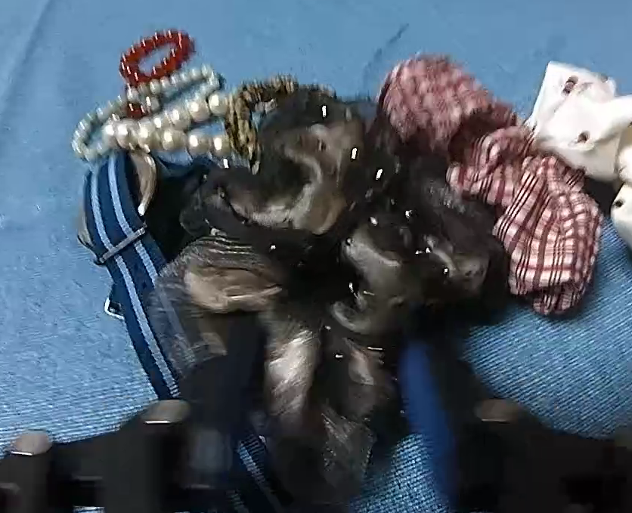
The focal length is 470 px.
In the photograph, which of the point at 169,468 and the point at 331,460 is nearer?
the point at 169,468

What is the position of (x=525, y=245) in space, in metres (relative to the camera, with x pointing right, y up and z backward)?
(0.060, 0.002, -0.124)

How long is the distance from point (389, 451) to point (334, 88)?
0.154 meters

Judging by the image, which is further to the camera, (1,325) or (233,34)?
(233,34)

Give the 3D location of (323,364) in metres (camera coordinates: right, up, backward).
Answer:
(0.002, -0.024, -0.103)

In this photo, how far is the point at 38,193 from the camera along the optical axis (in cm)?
16.9

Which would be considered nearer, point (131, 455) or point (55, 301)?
point (131, 455)

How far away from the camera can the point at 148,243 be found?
0.133m

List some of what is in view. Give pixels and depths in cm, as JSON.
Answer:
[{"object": "dark grey scrunchie", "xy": [329, 242], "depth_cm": 10.3}]

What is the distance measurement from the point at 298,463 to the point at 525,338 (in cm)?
8.3

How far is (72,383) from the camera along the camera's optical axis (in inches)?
5.08

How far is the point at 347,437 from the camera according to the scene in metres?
0.101

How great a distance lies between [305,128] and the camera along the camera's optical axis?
0.108m

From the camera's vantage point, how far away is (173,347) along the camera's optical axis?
11.3 centimetres

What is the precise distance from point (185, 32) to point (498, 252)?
0.663 ft

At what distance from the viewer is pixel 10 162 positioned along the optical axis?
7.03 inches

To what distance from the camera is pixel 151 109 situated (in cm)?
19.4

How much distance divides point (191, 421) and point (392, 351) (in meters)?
0.050
